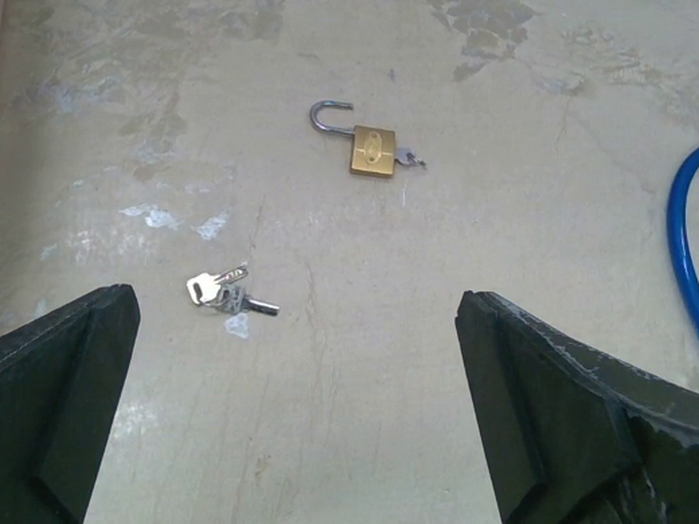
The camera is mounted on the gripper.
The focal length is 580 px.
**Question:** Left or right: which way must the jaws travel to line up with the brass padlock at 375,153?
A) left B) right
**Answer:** B

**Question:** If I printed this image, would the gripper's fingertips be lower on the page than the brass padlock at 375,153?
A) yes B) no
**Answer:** A

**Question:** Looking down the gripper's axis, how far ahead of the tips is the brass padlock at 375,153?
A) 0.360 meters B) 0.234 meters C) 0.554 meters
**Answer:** B

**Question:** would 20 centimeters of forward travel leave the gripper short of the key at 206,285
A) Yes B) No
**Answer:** B

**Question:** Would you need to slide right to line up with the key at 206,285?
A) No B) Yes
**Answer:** A

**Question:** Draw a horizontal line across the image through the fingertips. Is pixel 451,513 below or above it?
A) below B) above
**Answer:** A

